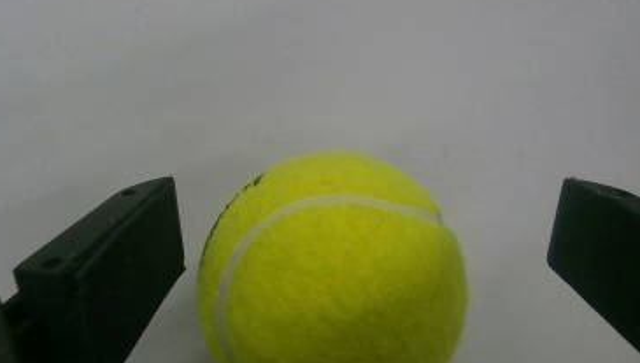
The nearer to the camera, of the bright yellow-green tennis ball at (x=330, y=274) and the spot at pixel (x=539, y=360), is the bright yellow-green tennis ball at (x=330, y=274).
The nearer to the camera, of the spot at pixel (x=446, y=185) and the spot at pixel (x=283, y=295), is the spot at pixel (x=283, y=295).
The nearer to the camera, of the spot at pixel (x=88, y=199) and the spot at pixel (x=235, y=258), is the spot at pixel (x=235, y=258).
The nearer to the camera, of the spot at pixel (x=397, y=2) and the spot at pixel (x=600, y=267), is the spot at pixel (x=600, y=267).
